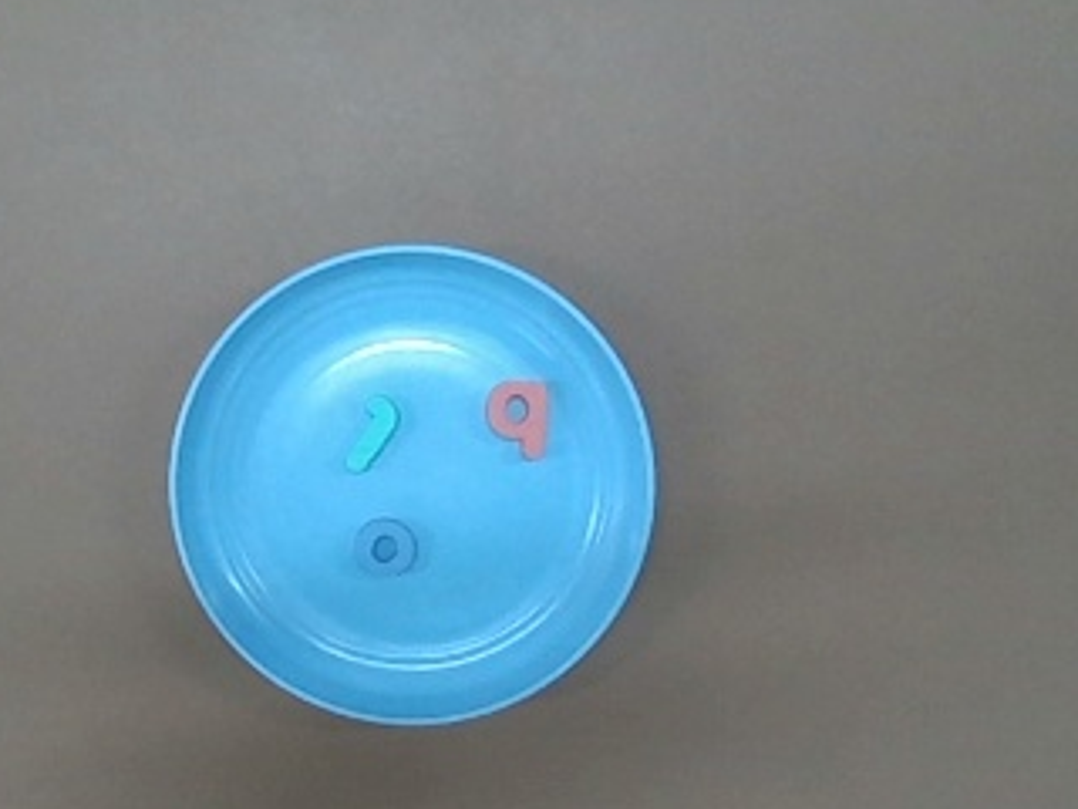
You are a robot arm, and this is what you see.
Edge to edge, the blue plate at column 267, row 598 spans 0.198 meters.
